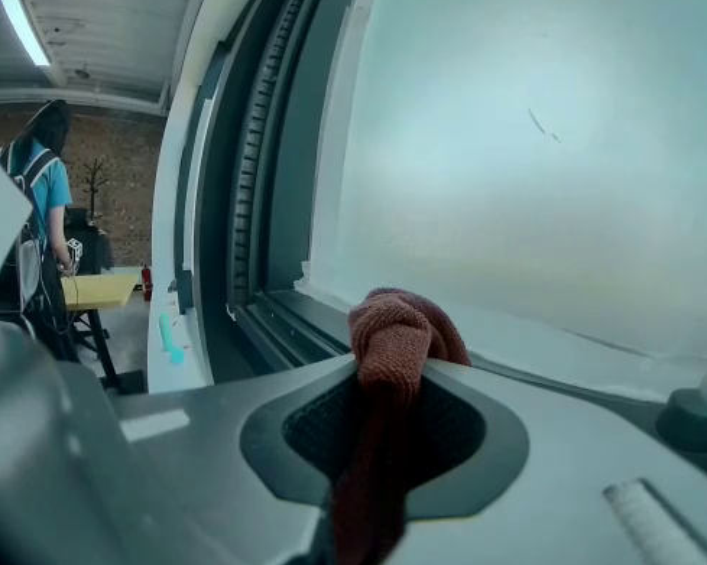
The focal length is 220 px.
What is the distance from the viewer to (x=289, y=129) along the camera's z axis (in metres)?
0.20

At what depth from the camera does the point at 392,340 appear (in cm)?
9.0

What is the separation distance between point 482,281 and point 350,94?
0.776ft

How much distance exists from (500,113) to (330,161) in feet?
0.59

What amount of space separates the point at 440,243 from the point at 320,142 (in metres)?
0.19

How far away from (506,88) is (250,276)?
284 millimetres

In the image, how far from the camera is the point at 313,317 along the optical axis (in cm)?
19.5

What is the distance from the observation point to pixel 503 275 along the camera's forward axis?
116mm

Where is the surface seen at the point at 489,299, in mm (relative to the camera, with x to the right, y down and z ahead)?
(87, 13, 125)

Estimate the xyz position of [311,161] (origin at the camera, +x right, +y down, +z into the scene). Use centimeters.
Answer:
(-5.3, -13.9, 23.1)

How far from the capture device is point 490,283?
12.3 cm

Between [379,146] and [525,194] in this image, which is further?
[379,146]

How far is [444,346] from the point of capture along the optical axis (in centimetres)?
10.0

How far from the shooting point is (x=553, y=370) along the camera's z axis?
0.10 metres

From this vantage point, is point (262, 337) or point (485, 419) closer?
point (485, 419)

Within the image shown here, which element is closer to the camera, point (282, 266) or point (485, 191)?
point (485, 191)

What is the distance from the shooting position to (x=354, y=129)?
0.19 m

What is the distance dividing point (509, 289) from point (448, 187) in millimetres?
82

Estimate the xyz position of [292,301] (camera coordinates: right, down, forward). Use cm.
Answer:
(-6.3, 2.0, 22.8)

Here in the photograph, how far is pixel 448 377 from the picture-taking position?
0.08m

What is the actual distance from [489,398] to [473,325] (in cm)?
7.9

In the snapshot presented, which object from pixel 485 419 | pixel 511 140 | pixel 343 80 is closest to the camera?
pixel 485 419

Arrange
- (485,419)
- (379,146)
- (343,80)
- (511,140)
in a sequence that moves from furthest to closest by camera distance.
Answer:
(343,80)
(379,146)
(511,140)
(485,419)
